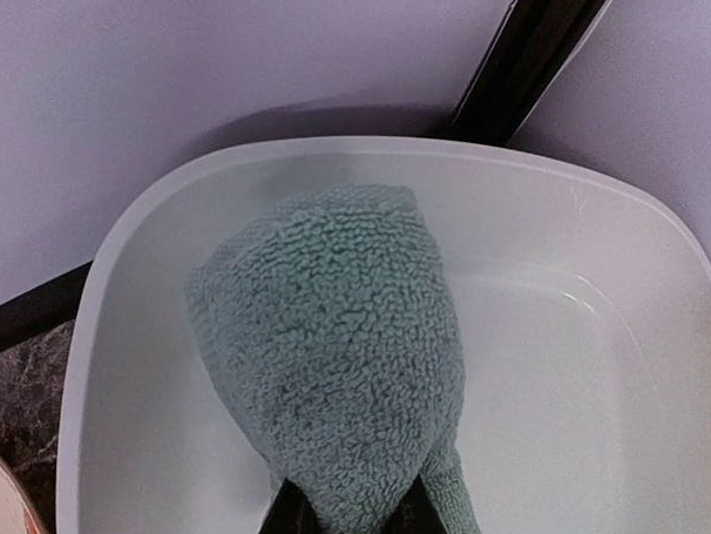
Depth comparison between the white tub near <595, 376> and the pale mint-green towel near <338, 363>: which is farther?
white tub
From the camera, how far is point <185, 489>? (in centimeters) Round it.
14
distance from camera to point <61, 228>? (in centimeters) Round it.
16
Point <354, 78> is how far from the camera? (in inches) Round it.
7
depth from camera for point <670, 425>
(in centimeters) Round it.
16
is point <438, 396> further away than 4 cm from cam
Yes.
